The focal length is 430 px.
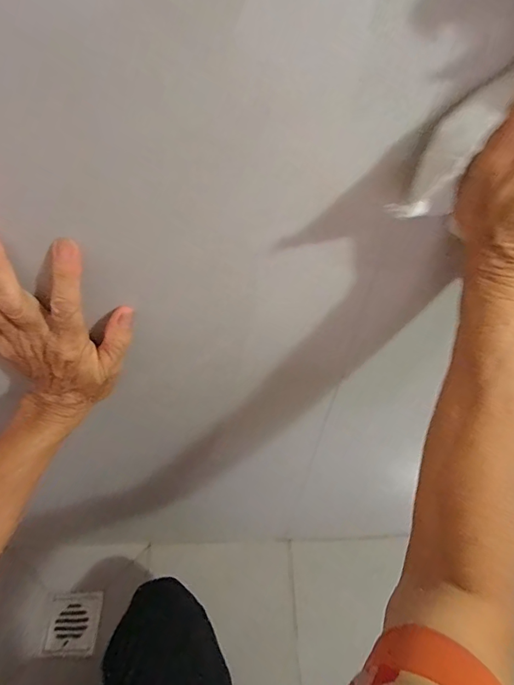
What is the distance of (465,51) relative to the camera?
0.188 meters

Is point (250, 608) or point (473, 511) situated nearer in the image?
point (473, 511)

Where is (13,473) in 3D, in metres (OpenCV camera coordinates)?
(-0.184, 0.099, 0.326)

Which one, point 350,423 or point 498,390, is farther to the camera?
point 350,423

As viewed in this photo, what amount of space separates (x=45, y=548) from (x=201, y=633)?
1.123 feet

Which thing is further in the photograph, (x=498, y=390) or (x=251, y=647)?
(x=251, y=647)

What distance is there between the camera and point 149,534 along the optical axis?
0.831 metres

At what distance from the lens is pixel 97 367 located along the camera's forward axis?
0.322 metres

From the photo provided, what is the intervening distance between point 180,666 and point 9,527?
16.45 inches

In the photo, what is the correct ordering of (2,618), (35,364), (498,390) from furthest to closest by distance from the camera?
(2,618) → (35,364) → (498,390)

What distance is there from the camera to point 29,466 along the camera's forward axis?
332 mm

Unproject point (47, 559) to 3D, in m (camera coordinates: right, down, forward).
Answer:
(-0.377, 0.391, 0.778)

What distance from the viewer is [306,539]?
2.697 ft

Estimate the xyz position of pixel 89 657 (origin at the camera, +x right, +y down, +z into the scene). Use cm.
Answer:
(-28.6, 53.8, 73.8)

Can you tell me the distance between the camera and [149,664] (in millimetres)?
593

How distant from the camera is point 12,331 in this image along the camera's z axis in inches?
11.79

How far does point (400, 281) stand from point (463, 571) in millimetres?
181

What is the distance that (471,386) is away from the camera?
250mm

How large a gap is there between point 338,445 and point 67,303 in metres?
0.671

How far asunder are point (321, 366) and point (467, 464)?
155 mm

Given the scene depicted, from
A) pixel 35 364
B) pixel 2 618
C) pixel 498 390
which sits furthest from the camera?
pixel 2 618

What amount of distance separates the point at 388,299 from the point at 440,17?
0.172 meters

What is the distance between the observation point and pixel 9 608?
2.411 feet
